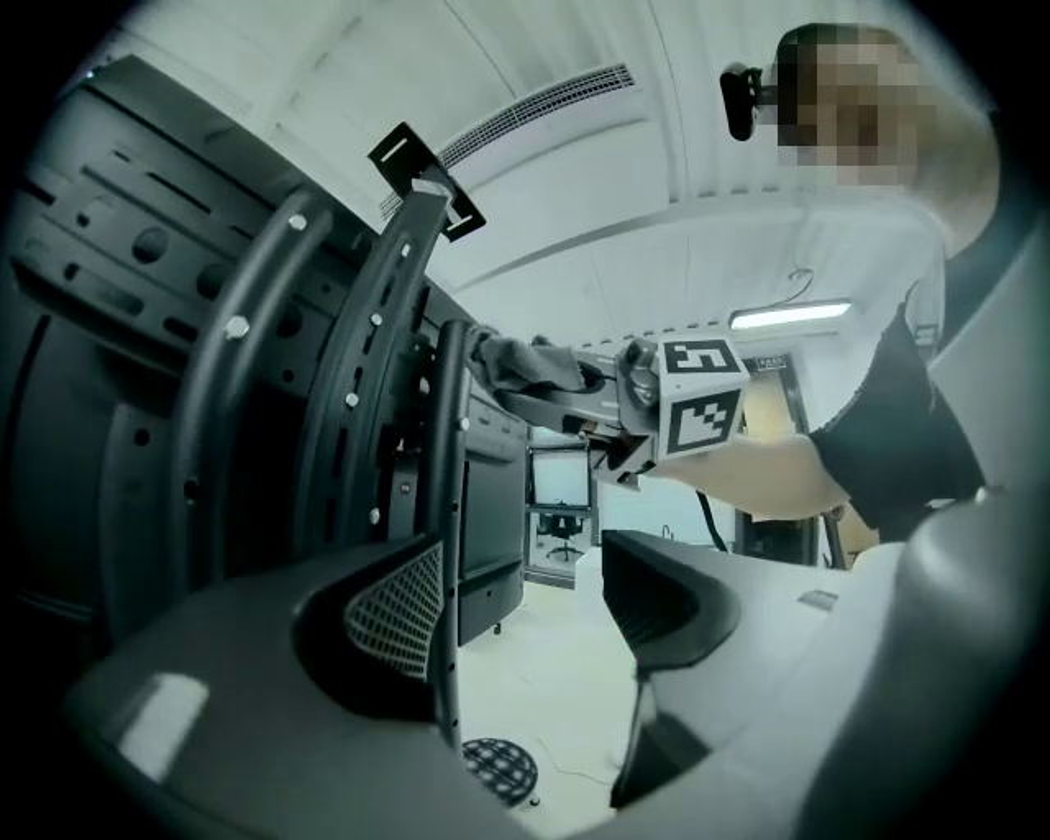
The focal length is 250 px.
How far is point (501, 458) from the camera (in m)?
0.43
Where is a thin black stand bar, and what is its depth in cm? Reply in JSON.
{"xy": [443, 456], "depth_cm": 25.1}
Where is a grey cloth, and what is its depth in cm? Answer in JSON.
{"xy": [501, 363], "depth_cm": 17.3}
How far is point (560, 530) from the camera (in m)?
3.97
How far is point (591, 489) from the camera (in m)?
3.07
